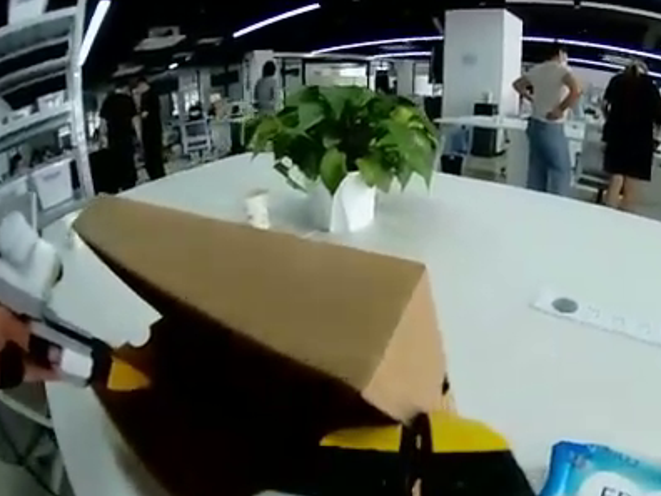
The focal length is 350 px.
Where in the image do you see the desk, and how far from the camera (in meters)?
(600, 253), 0.535 meters

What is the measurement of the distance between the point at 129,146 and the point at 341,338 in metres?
3.040

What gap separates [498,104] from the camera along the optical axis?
4.609m

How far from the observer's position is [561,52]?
1971 millimetres

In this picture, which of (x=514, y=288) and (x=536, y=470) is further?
(x=514, y=288)

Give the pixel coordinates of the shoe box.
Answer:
(257,303)

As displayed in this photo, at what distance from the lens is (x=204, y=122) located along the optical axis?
527.2 centimetres

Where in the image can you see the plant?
(346, 144)

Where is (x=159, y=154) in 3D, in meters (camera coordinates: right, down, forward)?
(-2.283, -1.170, 4.096)

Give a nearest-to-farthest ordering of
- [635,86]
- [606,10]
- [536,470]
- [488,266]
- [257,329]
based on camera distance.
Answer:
[257,329] → [536,470] → [488,266] → [635,86] → [606,10]

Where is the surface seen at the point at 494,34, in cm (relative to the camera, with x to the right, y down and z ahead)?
(233.4, -335.9, 426.5)

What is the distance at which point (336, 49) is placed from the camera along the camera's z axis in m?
5.962

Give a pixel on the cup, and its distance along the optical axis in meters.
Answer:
(257, 209), 0.743 meters

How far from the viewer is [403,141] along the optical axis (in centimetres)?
60.2

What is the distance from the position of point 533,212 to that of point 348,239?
0.462 meters

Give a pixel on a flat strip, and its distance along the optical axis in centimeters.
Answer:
[625, 324], 34.8 centimeters

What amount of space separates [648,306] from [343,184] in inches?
22.88

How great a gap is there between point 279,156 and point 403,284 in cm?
61.0

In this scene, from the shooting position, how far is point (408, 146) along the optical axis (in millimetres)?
613

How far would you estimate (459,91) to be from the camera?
4942 mm

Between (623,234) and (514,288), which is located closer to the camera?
(514,288)

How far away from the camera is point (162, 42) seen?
4.956 metres
